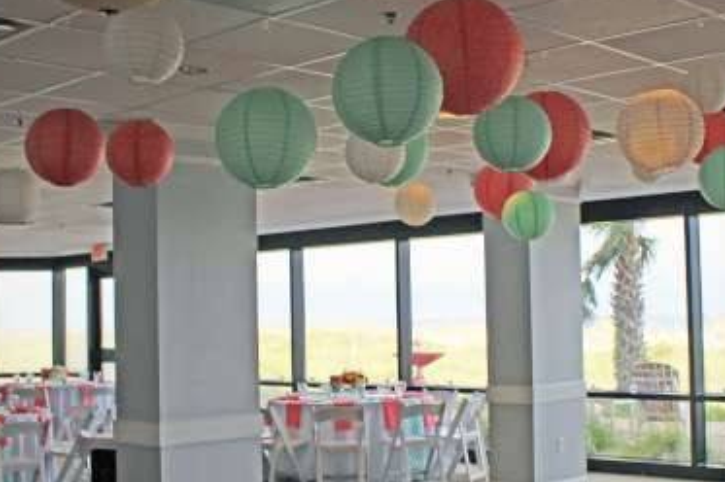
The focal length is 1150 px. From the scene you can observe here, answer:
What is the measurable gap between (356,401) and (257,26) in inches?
247

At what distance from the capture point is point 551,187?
398 inches

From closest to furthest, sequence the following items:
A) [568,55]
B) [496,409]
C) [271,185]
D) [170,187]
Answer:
[271,185] < [568,55] < [170,187] < [496,409]

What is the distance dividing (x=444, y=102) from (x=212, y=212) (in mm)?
4188

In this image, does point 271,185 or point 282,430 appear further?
point 282,430

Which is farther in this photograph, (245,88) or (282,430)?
(282,430)

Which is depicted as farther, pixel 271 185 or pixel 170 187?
pixel 170 187

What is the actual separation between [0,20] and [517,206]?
10.7 ft

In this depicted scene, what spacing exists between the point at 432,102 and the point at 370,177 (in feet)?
6.20

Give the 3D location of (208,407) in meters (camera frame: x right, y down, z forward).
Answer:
(-0.98, 1.06, 7.36)

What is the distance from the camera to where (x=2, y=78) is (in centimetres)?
605

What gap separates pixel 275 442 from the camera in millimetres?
10714

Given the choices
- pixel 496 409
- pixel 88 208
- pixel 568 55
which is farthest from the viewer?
pixel 88 208

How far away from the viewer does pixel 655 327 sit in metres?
11.9

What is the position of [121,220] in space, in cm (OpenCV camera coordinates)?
(-155, -13, 747)

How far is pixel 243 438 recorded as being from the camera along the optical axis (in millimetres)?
7474

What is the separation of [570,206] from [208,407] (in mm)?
4671

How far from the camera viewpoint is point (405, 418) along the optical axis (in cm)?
1076

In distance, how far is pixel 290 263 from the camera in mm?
15387

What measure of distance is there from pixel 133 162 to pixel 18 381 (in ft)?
34.4

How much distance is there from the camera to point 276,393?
15665 millimetres

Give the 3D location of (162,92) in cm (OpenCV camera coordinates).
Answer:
(-111, -83, 644)

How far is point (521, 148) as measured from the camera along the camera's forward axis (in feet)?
14.5
